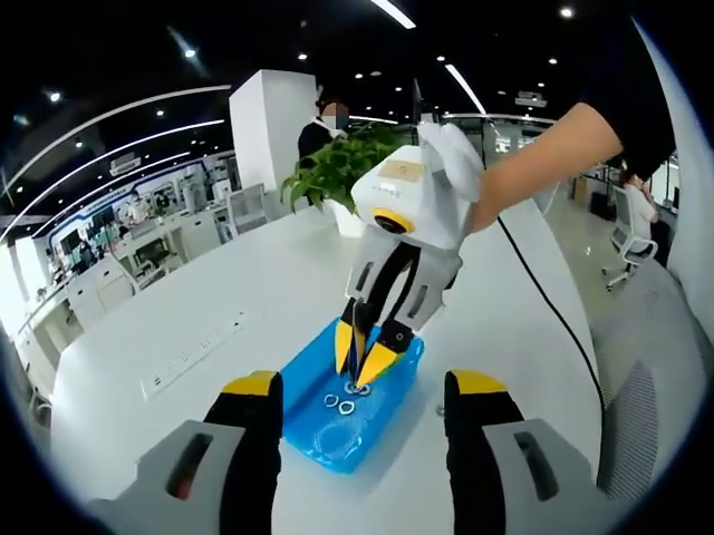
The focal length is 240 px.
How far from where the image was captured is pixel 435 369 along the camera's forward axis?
26.6 centimetres

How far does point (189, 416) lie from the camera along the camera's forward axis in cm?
20.6

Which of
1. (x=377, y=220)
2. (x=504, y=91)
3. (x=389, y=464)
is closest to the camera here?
(x=377, y=220)

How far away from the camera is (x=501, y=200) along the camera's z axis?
18.3 centimetres

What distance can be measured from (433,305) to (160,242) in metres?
3.859

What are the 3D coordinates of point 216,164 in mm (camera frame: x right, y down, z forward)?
(-3597, -2581, 4635)

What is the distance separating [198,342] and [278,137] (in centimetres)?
309.2

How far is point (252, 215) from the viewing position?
2353 mm

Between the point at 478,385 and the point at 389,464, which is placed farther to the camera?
the point at 389,464

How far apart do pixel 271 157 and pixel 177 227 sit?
148.8 centimetres

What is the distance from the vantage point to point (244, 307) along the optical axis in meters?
0.440

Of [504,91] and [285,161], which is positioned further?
[504,91]

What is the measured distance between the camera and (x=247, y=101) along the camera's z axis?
2.448 m

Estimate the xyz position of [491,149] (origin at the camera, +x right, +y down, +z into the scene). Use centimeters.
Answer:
(325.2, -296.8, 471.5)

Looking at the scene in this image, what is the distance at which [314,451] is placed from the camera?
0.149m

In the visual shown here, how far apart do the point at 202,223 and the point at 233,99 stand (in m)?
2.240

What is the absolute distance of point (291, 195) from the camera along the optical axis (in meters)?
0.592

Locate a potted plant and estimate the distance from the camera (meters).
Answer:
[335,167], 0.572 meters

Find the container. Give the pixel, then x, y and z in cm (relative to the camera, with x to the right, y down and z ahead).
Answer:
[324,440], at (-3.9, 18.0, 19.4)
